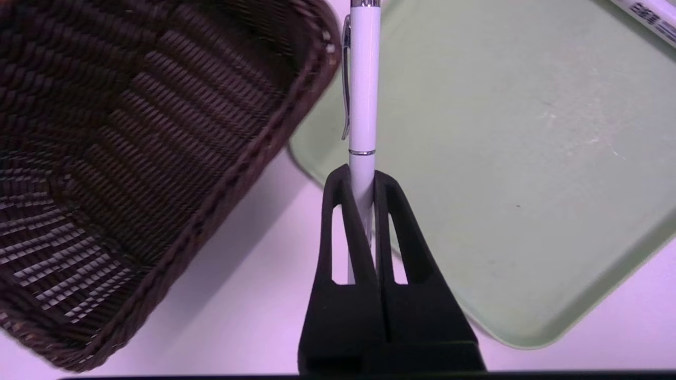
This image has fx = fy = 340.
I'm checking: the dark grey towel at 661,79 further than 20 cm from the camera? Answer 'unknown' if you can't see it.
unknown
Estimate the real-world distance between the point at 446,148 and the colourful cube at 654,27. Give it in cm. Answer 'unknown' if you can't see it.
unknown
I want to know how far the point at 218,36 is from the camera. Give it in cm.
About 28.7 cm.
